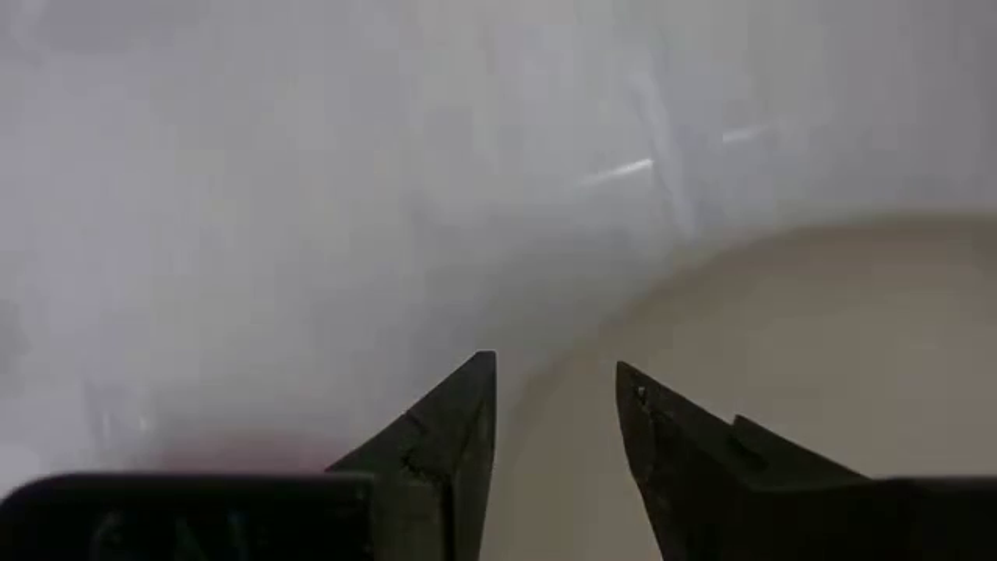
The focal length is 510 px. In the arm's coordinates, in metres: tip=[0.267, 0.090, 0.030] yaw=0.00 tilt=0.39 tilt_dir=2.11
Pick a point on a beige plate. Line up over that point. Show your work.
Beige plate: pixel (779, 359)
Going straight down, the gripper lands at: (563, 345)
Gap right in the image ≈ 0.058 m
Gap up in the image ≈ -0.003 m
Image right, in the arm's axes = (cos(yaw), sin(yaw)) = (cos(0.00), sin(0.00)) = (1.000, 0.000)
Image up, in the arm's axes = (-sin(yaw), cos(yaw)) = (0.000, 1.000)
Move = gap right × image right + gap up × image up = 0.058 × (1.000, 0.000) + (-0.003) × (0.000, 1.000) = (0.058, -0.003) m
Target = tip + move = (0.267, 0.090) + (0.058, -0.003) = (0.325, 0.087) m
Length of the move = √(0.058² + (-0.003)²) = 0.058 m
Already lined up (within 0.02 m)? 0.058 ≥ 0.02, so no
